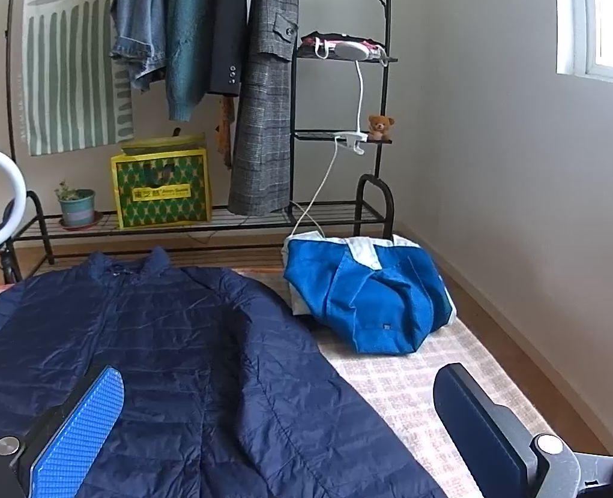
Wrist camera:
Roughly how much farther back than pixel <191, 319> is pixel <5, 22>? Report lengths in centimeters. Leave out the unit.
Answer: 41.3
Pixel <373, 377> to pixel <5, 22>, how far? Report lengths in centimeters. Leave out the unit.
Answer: 194.9
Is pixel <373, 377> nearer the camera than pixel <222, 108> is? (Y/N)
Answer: Y
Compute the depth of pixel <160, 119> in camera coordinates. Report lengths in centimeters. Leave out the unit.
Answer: 121.3
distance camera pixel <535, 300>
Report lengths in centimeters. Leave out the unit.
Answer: 102.2
